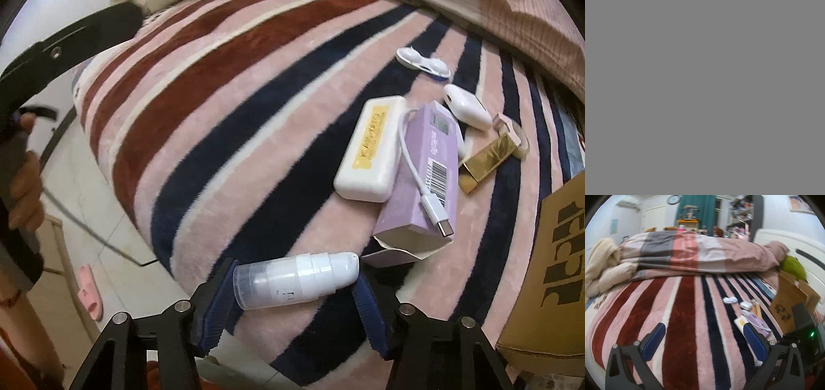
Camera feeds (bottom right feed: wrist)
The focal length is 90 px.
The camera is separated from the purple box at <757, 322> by 218 millimetres.
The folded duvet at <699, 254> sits 501 millimetres from the camera.
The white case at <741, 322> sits 241 millimetres from the camera.
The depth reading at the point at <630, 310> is 234 millimetres.
